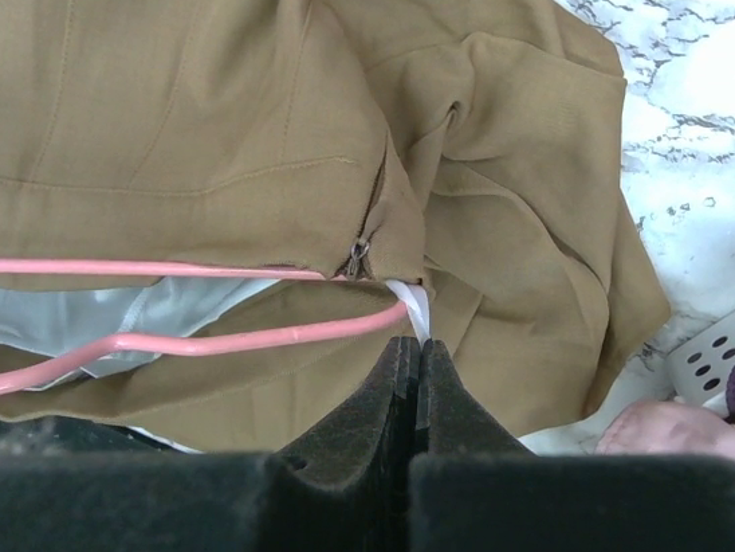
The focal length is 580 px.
I'd like the distance from the camera to pixel <283, 129>. (Unit: millimeters) Number only.

255

I'd like the distance from the camera to pixel <509, 4>. (Unit: millimeters) Number only.

244

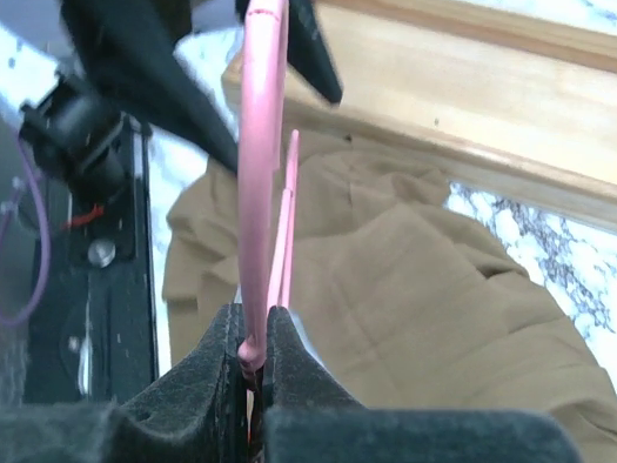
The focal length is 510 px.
I'd like the distance from the camera to pixel <427, 138>. (Unit: millimeters) Number only.

530

I'd like the distance from the camera to pixel <403, 81>. (Unit: millimeters) Number only.

633

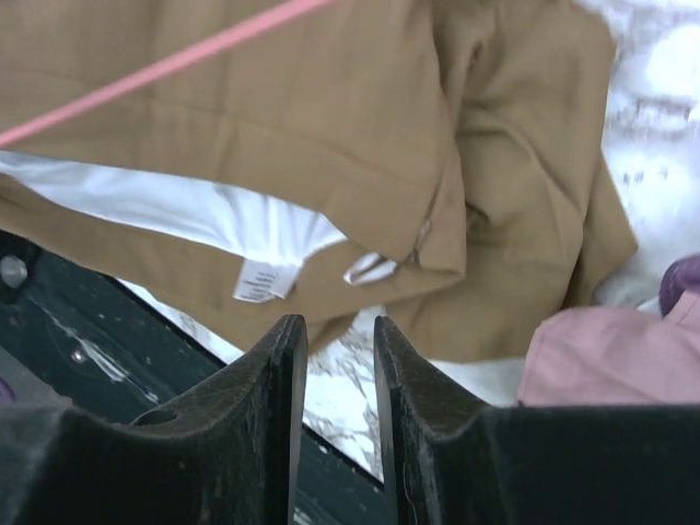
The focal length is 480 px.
I'd like the distance from the camera to pixel <47, 322>. (Unit: millimeters) Number only.

431

I'd like the distance from the camera to pixel <205, 186>. (Unit: millimeters) Number only.

313

